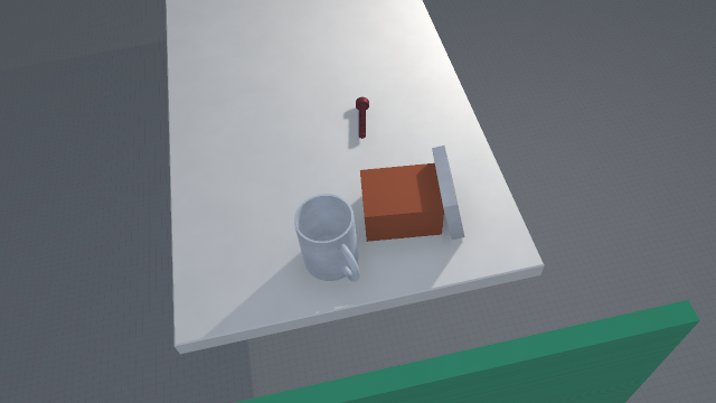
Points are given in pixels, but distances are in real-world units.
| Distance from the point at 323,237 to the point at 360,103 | 26cm |
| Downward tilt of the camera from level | 53° |
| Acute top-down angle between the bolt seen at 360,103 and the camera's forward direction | 5° |
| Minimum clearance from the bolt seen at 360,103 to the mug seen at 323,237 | 18cm |
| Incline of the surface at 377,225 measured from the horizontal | 90° |
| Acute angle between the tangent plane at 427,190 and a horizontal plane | 0° |
